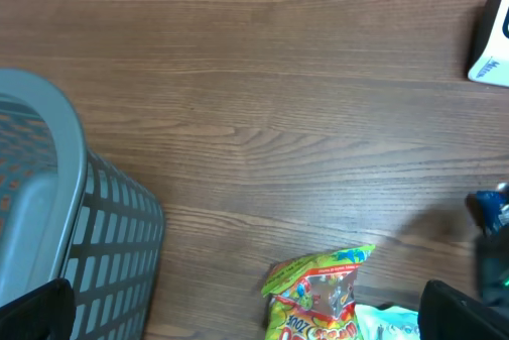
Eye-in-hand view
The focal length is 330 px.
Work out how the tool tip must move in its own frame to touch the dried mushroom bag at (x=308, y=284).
79 millimetres right, 204 millimetres down, 222 millimetres forward
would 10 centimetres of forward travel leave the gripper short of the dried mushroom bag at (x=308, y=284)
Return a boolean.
True
